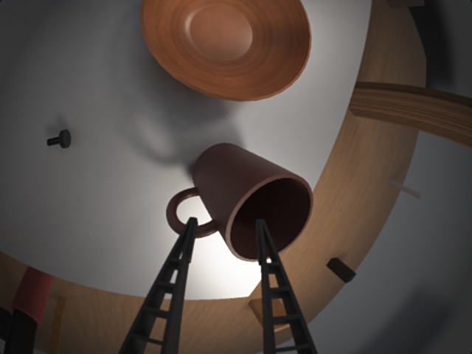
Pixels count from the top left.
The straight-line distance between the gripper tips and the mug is 35 millimetres.
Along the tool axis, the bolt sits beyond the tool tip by 52 millimetres.
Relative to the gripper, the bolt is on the left.
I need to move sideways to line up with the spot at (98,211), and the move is 159 millimetres to the left.
